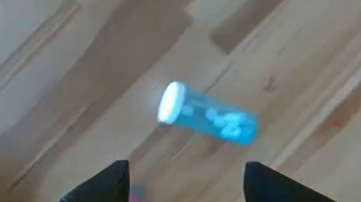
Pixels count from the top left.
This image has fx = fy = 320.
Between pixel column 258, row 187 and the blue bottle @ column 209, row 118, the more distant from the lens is the blue bottle @ column 209, row 118.
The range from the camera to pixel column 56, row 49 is 8.3in.
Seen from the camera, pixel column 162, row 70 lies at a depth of 8.9in.
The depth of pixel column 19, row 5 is 8.0in.
